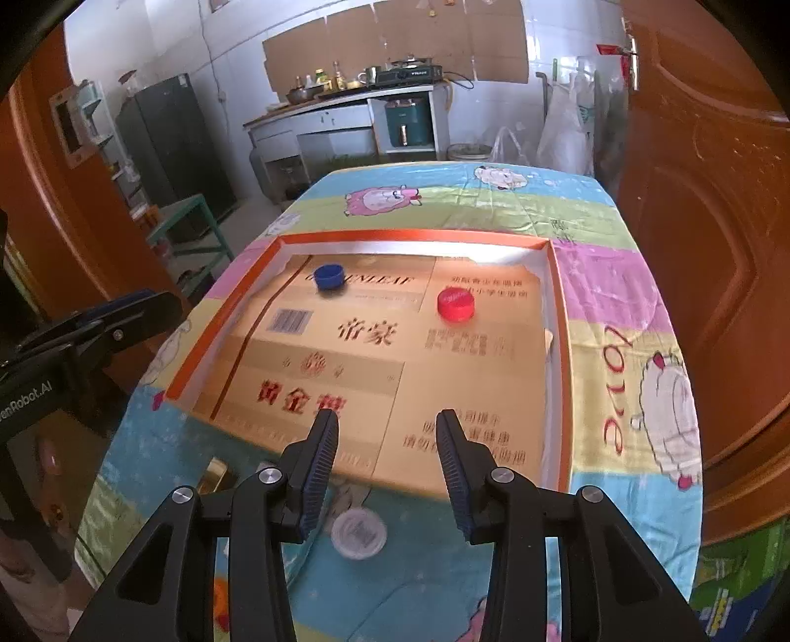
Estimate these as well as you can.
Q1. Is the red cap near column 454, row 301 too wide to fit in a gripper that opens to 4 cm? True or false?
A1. false

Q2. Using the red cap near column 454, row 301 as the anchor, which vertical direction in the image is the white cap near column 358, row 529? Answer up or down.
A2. down

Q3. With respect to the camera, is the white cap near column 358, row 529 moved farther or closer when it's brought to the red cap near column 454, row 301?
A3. farther

